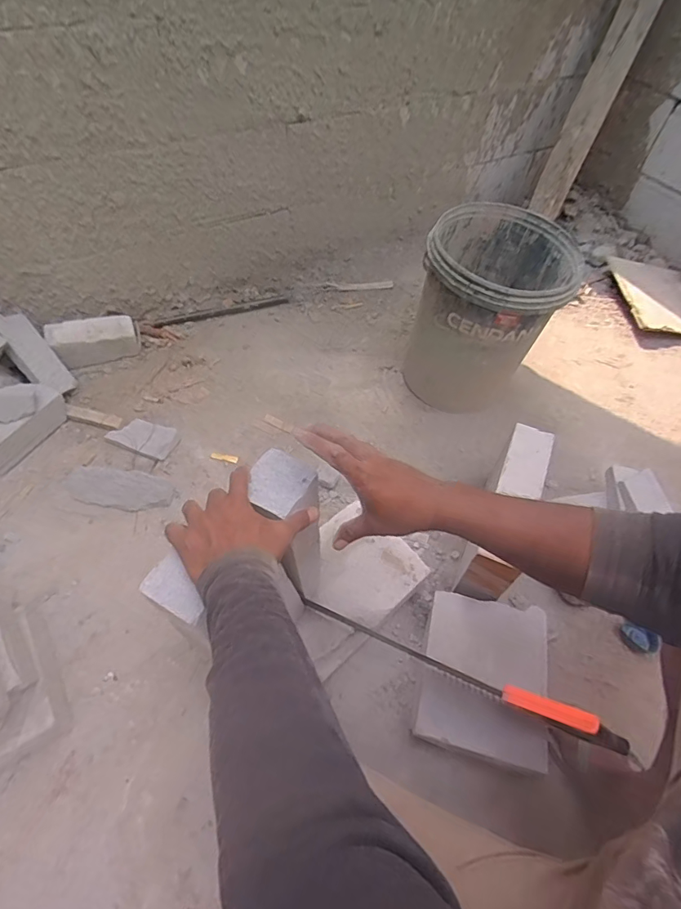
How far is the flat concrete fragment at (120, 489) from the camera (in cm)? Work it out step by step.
Edge pixels: (67, 479), (175, 498)
Real size ≈ 21.6 cm
Size in pixels = √((175 − 67)² + (498 − 479)²) = 110 px
Focal length ≈ 460 px
Depth = focal length × real size ÷ size in pixels = 460 × 21.6 ÷ 110 = 90.3 cm
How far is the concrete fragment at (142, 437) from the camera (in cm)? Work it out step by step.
Edge pixels: (108, 432), (170, 453)
Real size ≈ 14.5 cm
Size in pixels = √((170 − 108)² + (453 − 432)²) = 65 px
Depth = focal length × real size ÷ size in pixels = 460 × 14.5 ÷ 65 = 102.6 cm
